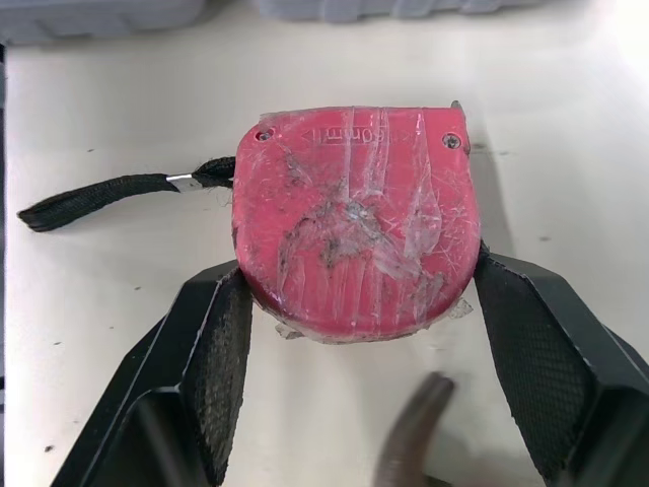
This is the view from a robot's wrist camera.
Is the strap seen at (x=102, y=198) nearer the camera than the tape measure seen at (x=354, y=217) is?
no
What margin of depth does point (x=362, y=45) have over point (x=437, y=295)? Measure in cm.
4.9 centimeters
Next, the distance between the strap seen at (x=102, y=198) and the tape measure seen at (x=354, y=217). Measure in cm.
8.2 centimeters
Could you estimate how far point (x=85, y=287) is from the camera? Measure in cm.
12.2 centimeters
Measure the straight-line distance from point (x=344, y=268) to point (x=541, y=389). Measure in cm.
4.3 centimeters
